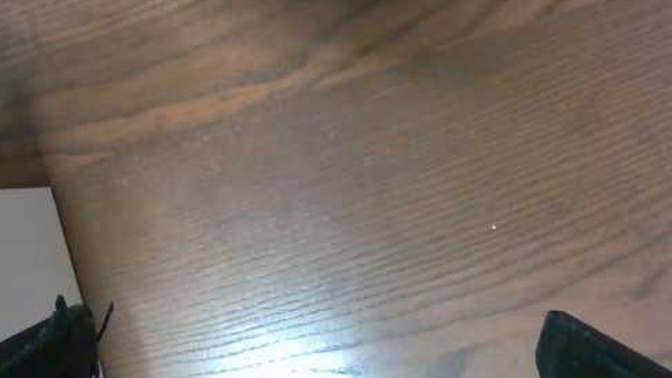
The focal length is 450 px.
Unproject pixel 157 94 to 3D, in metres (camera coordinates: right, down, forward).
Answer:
(-0.118, -0.062, 0.286)

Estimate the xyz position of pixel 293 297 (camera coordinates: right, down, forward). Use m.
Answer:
(-0.028, 0.069, 0.286)

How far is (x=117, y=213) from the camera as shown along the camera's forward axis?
28.9cm

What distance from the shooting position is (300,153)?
28.4cm

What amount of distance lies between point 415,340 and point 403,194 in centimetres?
9.2

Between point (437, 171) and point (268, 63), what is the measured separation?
127 millimetres

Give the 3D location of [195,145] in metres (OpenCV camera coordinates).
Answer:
(-0.091, -0.029, 0.286)

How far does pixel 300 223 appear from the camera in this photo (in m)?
0.285

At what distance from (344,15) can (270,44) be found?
5.1 centimetres

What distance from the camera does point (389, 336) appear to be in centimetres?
28.4

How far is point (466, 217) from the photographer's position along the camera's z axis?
281 mm

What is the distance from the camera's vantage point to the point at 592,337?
0.081 m

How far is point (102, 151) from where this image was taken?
0.946 ft

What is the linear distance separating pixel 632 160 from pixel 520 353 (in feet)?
0.450

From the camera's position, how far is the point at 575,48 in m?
0.277

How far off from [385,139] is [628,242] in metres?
0.161

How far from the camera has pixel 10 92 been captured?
0.952 ft

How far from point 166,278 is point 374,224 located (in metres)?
0.140
